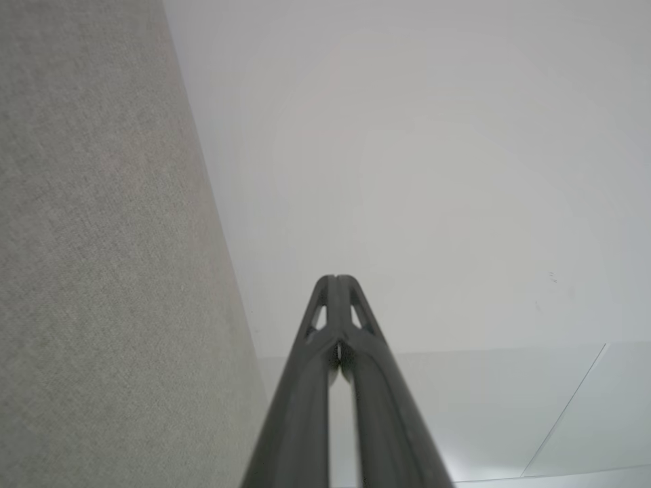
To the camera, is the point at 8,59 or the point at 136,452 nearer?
the point at 8,59

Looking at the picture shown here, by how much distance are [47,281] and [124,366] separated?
0.074m

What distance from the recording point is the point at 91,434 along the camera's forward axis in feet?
0.584

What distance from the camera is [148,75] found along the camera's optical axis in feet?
0.757

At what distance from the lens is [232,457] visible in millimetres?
366

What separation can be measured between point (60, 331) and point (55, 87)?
0.388 feet

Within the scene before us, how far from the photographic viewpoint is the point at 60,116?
0.525 feet

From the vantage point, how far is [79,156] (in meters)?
0.171

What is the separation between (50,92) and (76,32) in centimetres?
4.2

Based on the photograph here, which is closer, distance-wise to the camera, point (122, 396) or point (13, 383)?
point (13, 383)

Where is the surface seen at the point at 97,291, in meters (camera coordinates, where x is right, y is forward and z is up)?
(-0.124, 0.182, -0.026)

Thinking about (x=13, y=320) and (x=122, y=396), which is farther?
(x=122, y=396)

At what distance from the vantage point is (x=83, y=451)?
0.566 feet

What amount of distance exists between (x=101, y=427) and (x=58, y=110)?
0.553 feet

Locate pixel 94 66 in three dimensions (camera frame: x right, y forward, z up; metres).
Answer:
(-0.130, 0.182, 0.100)

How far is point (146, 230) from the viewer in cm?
22.4

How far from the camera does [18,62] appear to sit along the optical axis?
0.454 ft

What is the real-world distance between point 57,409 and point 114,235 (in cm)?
9.2

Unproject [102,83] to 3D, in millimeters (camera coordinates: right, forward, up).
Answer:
(-129, 188, 93)

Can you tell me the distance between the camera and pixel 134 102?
21.5 centimetres

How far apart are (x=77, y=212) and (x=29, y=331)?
0.198ft
